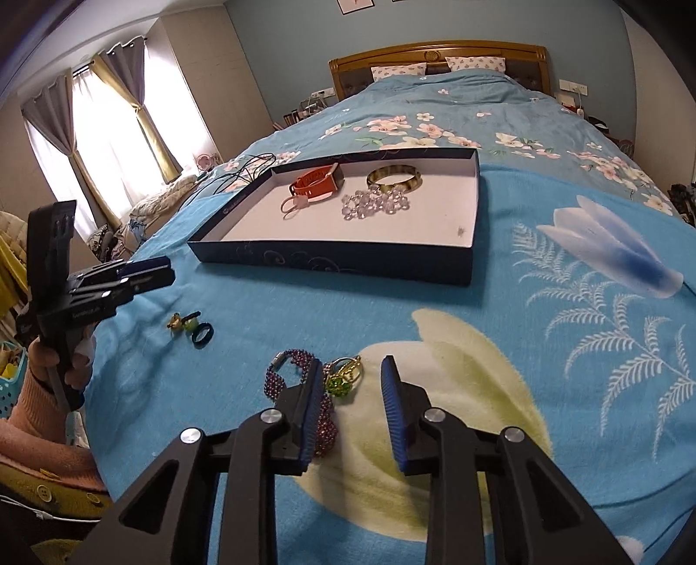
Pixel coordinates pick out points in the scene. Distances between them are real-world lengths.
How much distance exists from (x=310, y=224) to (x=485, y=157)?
0.418m

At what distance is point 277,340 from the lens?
0.577ft

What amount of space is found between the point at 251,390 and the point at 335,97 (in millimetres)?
2683

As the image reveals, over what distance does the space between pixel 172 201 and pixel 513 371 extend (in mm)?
2419

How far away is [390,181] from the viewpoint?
11.29 inches

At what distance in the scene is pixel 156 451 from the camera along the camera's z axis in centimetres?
13.3

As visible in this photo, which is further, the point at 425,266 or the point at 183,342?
the point at 183,342

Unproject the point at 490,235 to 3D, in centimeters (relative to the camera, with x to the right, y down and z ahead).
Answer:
(11.2, -5.2, 18.7)

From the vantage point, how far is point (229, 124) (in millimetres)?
2017

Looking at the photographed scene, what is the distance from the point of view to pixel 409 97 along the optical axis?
102.6cm

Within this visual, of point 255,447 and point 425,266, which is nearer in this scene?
point 255,447

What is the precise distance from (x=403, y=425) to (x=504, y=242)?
0.553ft

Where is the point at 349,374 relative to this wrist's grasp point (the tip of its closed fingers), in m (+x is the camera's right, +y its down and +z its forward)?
(-0.001, 0.004, 0.014)

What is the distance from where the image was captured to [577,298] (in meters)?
0.127

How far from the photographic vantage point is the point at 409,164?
28.3 cm

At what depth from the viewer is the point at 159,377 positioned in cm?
18.2

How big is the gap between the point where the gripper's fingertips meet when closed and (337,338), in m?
0.038

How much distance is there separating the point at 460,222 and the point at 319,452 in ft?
0.653

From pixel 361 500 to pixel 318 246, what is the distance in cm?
16.0

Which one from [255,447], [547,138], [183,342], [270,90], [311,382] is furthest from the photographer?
[270,90]

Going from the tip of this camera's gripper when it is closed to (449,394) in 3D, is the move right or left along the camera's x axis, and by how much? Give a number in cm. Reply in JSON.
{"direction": "right", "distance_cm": 4.9}

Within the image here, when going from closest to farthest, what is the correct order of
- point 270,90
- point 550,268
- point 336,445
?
1. point 336,445
2. point 550,268
3. point 270,90

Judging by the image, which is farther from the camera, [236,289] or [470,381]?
[236,289]

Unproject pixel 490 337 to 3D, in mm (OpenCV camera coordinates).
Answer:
(79, 21, 133)

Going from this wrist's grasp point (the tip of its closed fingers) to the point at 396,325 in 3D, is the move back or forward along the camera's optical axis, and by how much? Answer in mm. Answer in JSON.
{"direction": "forward", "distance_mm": 29}

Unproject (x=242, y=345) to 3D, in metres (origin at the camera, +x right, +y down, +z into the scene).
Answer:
(-0.077, 0.032, 0.181)

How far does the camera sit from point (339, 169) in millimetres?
308
